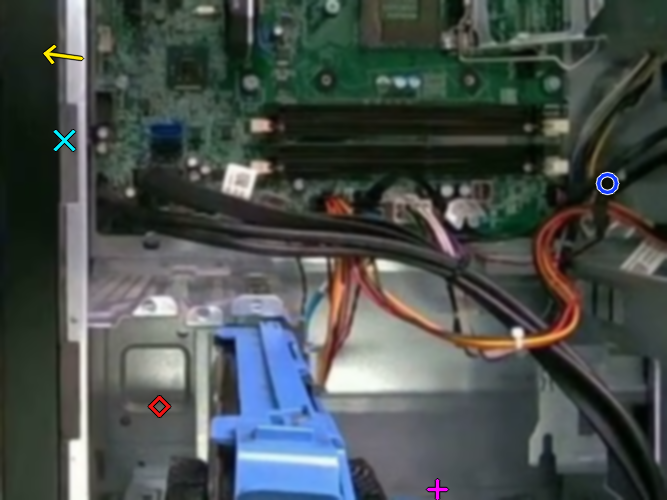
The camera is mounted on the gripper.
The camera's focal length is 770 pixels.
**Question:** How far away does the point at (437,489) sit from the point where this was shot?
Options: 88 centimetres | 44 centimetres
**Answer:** 44 centimetres

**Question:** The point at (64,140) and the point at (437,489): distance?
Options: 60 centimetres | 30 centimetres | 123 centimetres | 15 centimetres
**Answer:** 30 centimetres

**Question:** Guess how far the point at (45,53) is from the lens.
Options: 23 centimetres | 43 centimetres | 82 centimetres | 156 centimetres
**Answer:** 23 centimetres

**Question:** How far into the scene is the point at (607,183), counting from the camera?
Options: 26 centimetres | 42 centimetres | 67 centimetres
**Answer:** 42 centimetres

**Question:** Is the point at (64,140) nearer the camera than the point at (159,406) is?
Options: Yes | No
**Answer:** Yes

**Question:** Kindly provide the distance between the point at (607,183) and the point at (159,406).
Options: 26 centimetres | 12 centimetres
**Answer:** 26 centimetres

